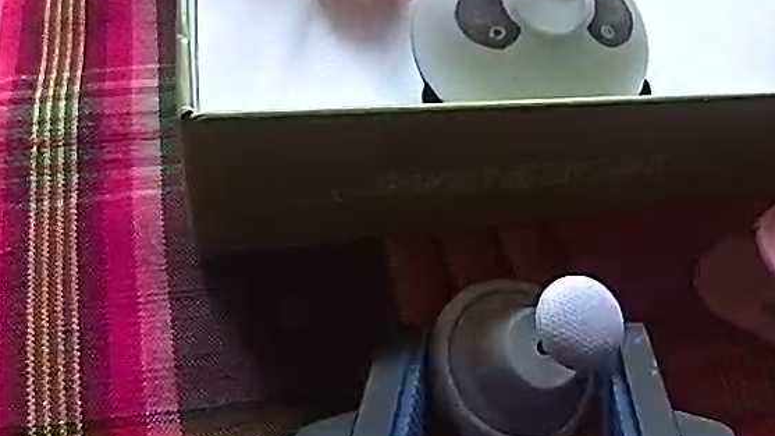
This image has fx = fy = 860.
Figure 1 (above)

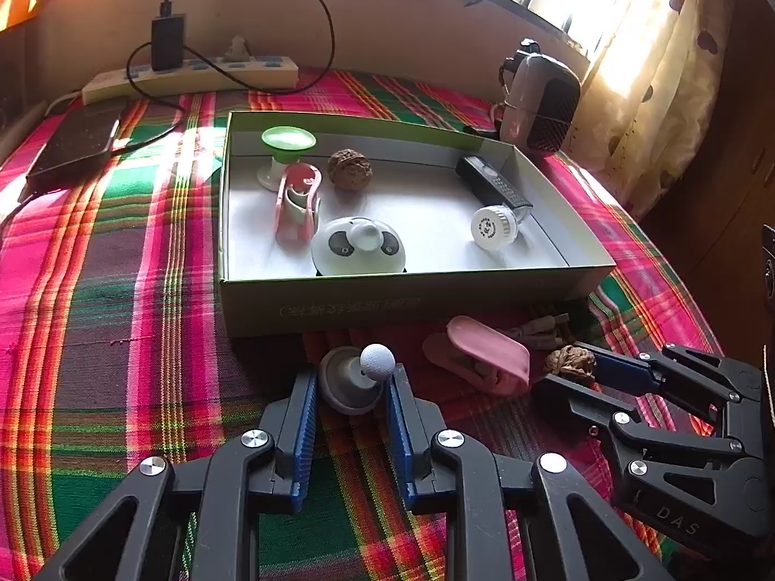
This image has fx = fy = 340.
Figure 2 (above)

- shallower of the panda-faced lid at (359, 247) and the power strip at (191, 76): panda-faced lid
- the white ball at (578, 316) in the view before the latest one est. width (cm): 1.2
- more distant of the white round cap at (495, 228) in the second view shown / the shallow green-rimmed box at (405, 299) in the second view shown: white round cap
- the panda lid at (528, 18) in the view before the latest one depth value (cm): 15.0
